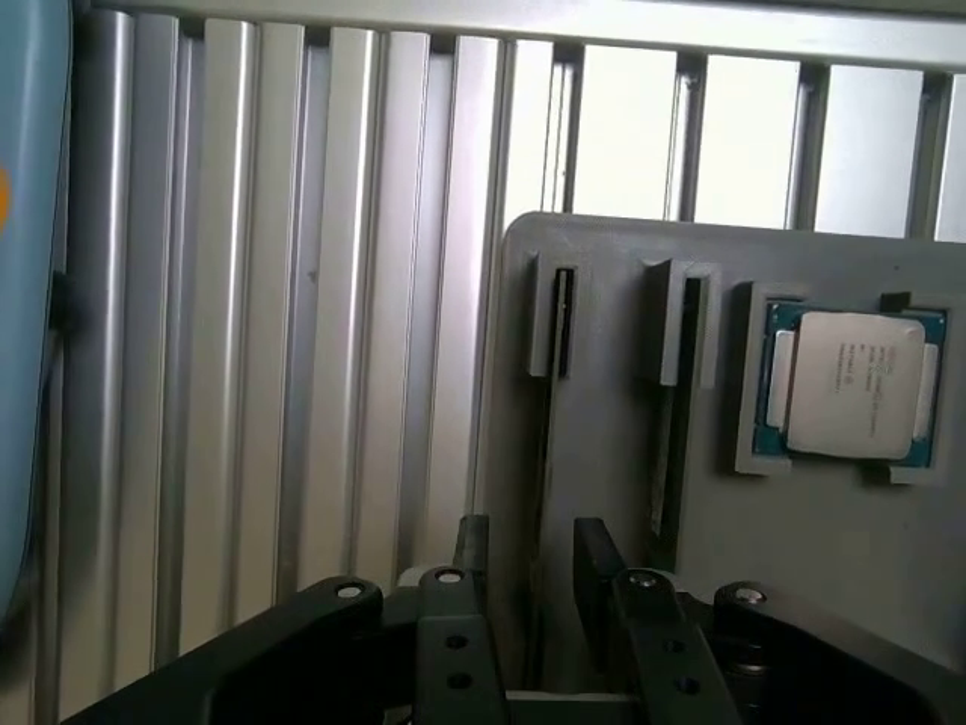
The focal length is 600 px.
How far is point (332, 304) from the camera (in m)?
0.195
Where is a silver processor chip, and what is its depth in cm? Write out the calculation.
Position in the image: (856, 370)
Edges: (848, 456), (863, 315)
Apparent size = √((863 - 848)² + (456 - 315)²) = 142 px
Actual size ≈ 4.2 cm
Depth = focal length · actual size / apparent size = 600 · 4.2 / 142 = 17.7 cm
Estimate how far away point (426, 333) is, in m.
0.197
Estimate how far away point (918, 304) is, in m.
0.176
